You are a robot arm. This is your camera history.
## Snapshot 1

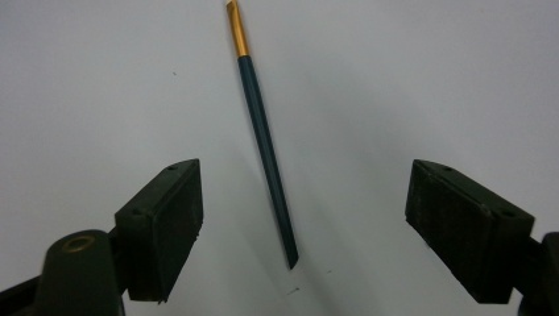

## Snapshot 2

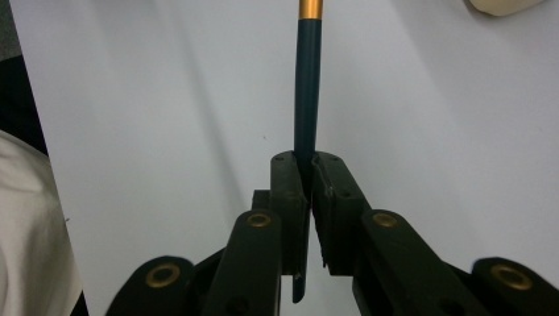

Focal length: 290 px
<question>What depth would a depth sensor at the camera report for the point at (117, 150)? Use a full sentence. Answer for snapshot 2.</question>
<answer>The depth at the point at (117, 150) is 17.5 centimeters.</answer>
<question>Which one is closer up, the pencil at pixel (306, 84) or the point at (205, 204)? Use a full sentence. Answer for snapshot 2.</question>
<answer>When the pencil at pixel (306, 84) and the point at (205, 204) are compared by distance to the camera, the closer is the pencil at pixel (306, 84).</answer>
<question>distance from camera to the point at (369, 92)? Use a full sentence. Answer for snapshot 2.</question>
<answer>The point at (369, 92) sits 18.9 centimeters from the camera.</answer>
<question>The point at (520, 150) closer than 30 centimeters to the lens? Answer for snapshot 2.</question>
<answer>Yes</answer>
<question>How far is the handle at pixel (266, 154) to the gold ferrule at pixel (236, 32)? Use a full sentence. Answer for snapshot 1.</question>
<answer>The estimated distance from the gold ferrule at pixel (236, 32) to the handle at pixel (266, 154) is 6.9 centimeters.</answer>
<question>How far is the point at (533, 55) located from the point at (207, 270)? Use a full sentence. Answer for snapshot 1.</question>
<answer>The 3D distance between the point at (533, 55) and the point at (207, 270) comes to 21.4 centimeters.</answer>
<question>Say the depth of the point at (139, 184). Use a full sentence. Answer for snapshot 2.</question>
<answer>The camera sees the point at (139, 184) at a depth of 17.2 centimeters.</answer>
